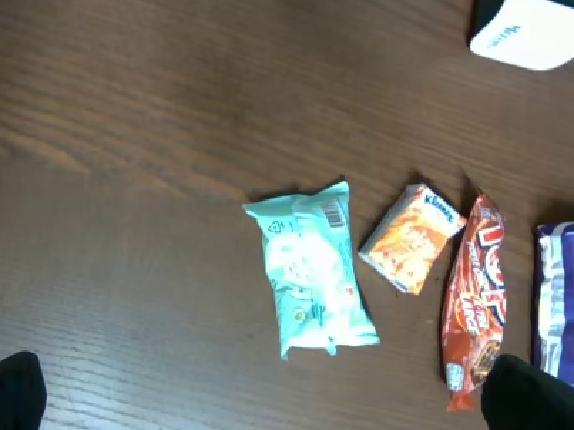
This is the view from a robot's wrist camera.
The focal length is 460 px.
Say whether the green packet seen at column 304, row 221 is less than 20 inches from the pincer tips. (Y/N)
Y
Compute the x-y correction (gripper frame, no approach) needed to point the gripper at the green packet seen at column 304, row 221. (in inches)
1.2 inches to the right; 3.2 inches down
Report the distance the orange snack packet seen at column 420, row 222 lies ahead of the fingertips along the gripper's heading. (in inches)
9.5 inches
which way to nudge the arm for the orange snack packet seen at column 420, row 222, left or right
right
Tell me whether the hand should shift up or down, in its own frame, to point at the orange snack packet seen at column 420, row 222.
down
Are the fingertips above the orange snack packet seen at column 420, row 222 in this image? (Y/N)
N
